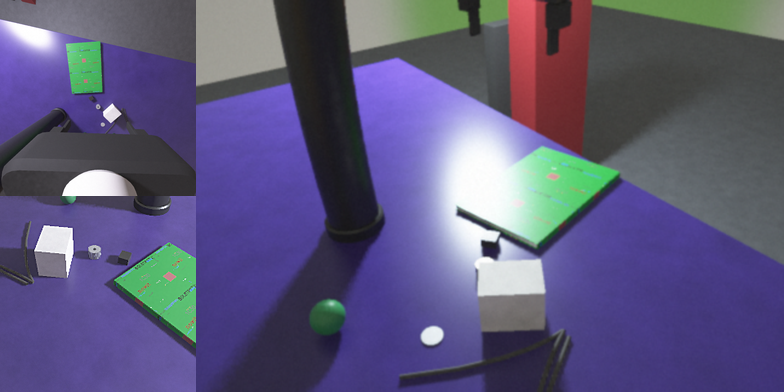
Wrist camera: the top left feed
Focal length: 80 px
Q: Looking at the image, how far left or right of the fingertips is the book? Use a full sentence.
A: With respect to the gripper tips, the lateral displacement of the book is 6.6 cm to the left.
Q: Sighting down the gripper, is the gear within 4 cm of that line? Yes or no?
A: no
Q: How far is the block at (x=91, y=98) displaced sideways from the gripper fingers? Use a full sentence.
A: The left/right displacement of the block at (x=91, y=98) relative to the tool tip is 3.7 cm to the left.
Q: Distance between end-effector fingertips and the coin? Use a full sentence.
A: Measured at the fingertips, my distance to the coin is 33.2 cm.
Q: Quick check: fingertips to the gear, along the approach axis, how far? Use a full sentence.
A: Ignoring sideways offset, the gear is ahead of the fingertips along the gripper's pointing direction by 27.2 cm.
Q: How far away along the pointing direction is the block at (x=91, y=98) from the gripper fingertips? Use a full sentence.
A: The remaining forward travel before the fingers are even with the block at (x=91, y=98) is 27.3 cm.
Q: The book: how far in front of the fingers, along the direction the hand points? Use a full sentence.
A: The approach depth from the fingertips to the book is about 28.4 cm.
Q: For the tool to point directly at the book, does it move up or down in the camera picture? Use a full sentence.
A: In image space, the end effector points at the book after moving up.
